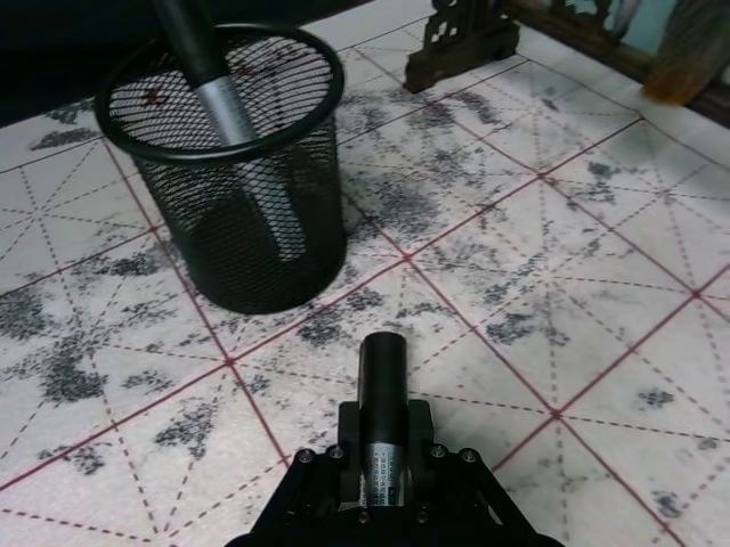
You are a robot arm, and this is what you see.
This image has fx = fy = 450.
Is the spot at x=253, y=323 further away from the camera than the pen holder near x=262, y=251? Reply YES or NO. YES
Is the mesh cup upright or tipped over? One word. Upright
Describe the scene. A black gripper holds a dark cylindrical object with a silver label above a white surface marked with red grid lines and dark smudges. A round black mesh cup with a similar dark and silver stick in it stands at the upper left. Part of a dark, carved-looking stand is visible at the top.
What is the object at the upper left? A black mesh cup
